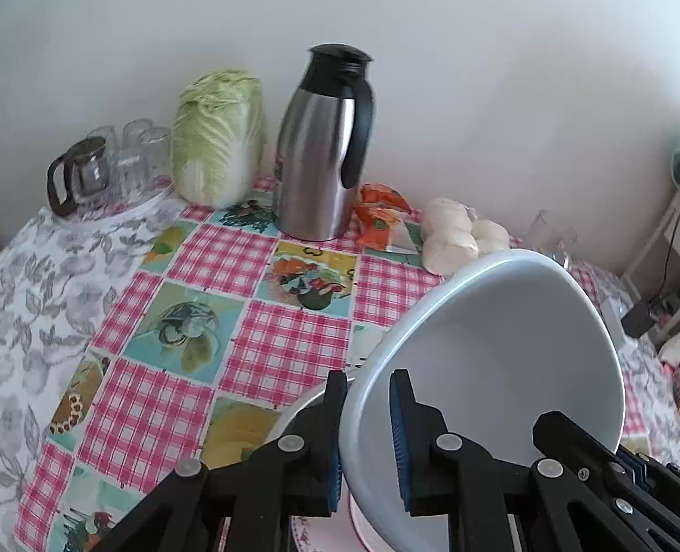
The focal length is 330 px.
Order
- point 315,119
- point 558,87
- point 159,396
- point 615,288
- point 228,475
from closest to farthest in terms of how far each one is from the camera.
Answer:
point 228,475
point 159,396
point 315,119
point 558,87
point 615,288

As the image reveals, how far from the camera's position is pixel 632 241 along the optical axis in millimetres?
589

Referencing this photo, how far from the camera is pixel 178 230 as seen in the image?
0.454 m

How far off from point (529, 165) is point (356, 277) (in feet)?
1.373

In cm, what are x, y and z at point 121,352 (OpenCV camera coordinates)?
(-24.1, 7.9, 30.1)

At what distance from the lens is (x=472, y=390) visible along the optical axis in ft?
0.468

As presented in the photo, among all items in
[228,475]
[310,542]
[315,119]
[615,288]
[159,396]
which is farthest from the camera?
[615,288]

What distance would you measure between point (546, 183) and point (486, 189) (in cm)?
13.3

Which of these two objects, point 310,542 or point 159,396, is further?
point 159,396

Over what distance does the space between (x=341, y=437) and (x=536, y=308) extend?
9.5cm

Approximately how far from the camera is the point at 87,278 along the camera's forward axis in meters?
0.359

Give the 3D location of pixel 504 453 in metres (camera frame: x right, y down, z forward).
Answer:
(0.083, 0.090, 0.136)

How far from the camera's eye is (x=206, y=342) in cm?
33.5

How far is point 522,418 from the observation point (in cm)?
13.4

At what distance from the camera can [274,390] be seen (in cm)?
31.1

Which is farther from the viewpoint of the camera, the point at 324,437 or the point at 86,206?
the point at 86,206

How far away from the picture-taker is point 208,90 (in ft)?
1.206

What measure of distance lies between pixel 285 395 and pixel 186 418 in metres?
0.102

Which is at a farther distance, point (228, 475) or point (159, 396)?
point (159, 396)

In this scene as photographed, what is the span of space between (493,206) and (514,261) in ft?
1.945

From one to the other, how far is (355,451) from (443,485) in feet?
0.079

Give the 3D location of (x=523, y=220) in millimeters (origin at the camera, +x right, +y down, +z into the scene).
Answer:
(387, -124, 624)

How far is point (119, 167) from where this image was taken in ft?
1.397
